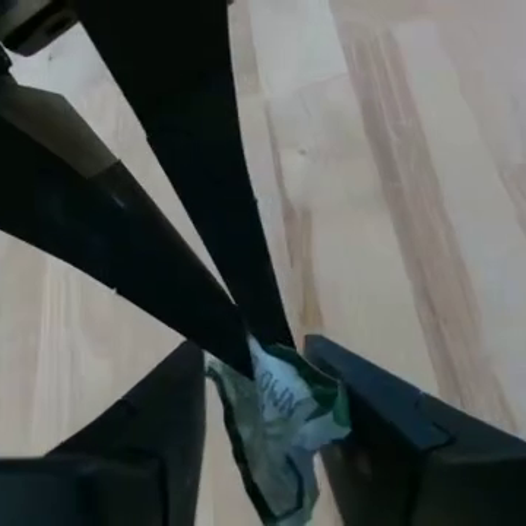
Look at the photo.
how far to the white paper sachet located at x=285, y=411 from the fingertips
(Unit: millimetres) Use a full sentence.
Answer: The white paper sachet located at x=285, y=411 sits 29 mm from the gripper's fingertips.
